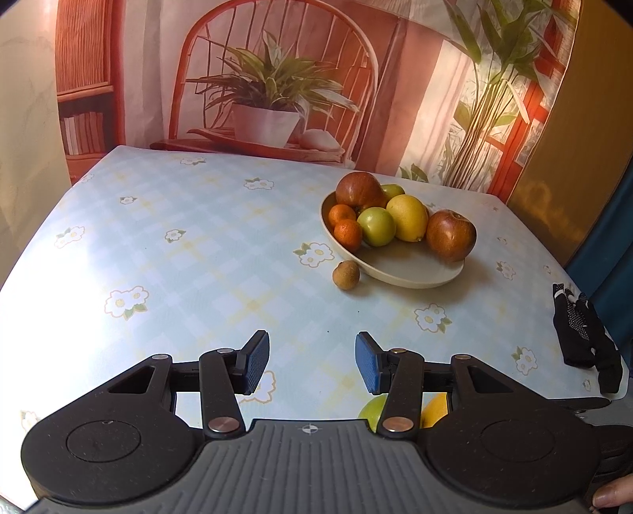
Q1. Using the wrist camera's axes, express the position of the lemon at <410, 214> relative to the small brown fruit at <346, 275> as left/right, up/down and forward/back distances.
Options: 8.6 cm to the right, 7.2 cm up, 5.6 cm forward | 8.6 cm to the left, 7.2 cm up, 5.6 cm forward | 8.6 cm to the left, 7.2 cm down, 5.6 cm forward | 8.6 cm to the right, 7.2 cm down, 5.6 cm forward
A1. 8.6 cm to the right, 7.2 cm up, 5.6 cm forward

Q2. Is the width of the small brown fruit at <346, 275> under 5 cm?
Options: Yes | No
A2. Yes

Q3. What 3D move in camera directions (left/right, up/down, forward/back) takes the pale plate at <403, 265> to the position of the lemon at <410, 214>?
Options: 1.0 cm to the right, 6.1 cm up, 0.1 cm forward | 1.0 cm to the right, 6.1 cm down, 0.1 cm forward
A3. 1.0 cm to the right, 6.1 cm up, 0.1 cm forward

